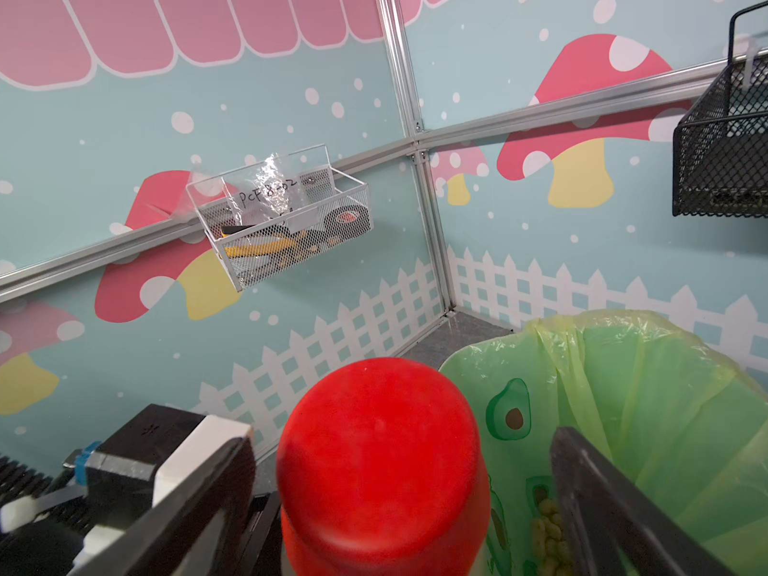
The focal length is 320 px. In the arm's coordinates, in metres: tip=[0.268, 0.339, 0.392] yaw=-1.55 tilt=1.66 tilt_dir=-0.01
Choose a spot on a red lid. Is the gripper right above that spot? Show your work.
Red lid: pixel (381, 466)
Going straight down, the gripper lands at: (396, 462)
Error right in the picture ≈ -0.005 m
Error up in the picture ≈ -0.001 m
Picture right, in the arm's axes = (cos(yaw), sin(yaw)) = (cos(-1.55), sin(-1.55)) = (0.021, -1.000)
Picture up, in the arm's axes = (-sin(yaw), cos(yaw)) = (1.000, 0.021)
Move = error right * picture right + error up * picture up = -0.005 * (0.021, -1.000) + (-0.001) * (1.000, 0.021) = (-0.001, 0.005) m
Target = tip + move = (0.268, 0.339) + (-0.001, 0.005) = (0.267, 0.344) m
Distance to move = sqrt((-0.001)^2 + 0.005^2) = 0.005 m
Lined up (within 0.02 m)? 0.005 < 0.02, so yes
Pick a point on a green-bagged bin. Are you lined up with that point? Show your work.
Green-bagged bin: pixel (608, 373)
Going straight down, the gripper lands at: (396, 462)
Error right in the picture ≈ 0.167 m
Error up in the picture ≈ 0.182 m
Picture right, in the arm's axes = (cos(yaw), sin(yaw)) = (cos(-1.55), sin(-1.55)) = (0.021, -1.000)
Picture up, in the arm's axes = (-sin(yaw), cos(yaw)) = (1.000, 0.021)
Move = error right * picture right + error up * picture up = 0.167 * (0.021, -1.000) + 0.182 * (1.000, 0.021) = (0.186, -0.163) m
Target = tip + move = (0.268, 0.339) + (0.186, -0.163) = (0.454, 0.176) m
Distance to move = sqrt(0.186^2 + (-0.163)^2) = 0.247 m
Lined up (within 0.02 m)? 0.247 >= 0.02, so no
